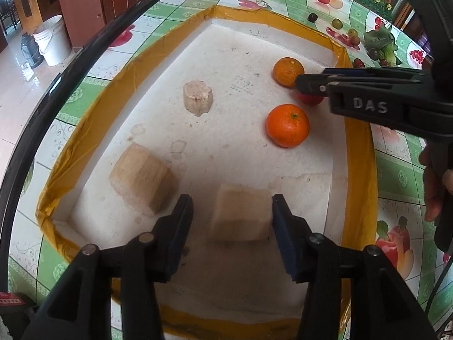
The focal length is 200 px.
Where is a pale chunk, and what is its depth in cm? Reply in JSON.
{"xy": [241, 216], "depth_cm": 10.2}
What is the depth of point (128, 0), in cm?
94.1
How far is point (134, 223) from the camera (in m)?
0.114
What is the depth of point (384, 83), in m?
0.089
